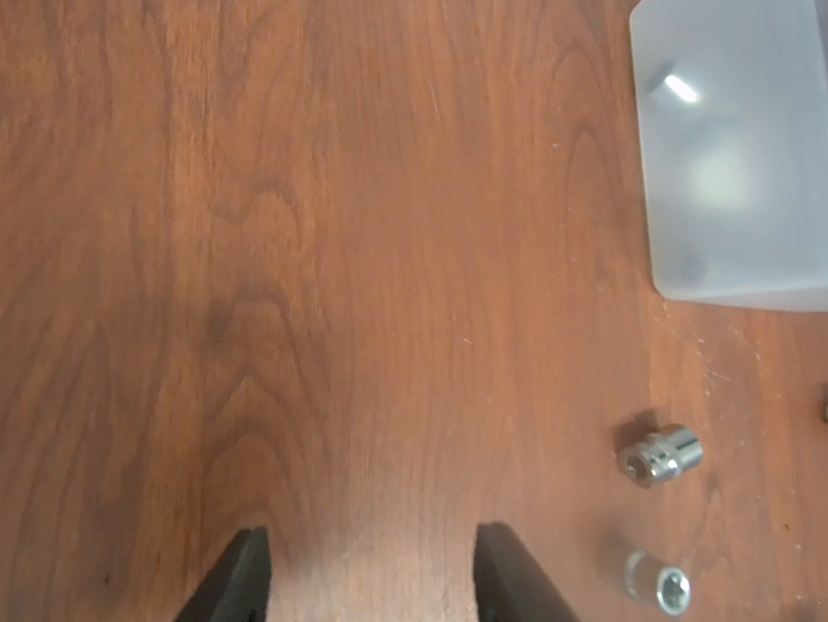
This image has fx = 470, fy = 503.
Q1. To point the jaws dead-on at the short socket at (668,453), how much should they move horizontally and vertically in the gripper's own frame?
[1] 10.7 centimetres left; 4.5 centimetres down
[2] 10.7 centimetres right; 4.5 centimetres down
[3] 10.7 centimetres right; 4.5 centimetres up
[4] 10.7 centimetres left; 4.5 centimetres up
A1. [2] 10.7 centimetres right; 4.5 centimetres down

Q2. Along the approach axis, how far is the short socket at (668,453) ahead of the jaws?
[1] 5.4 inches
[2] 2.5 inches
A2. [2] 2.5 inches

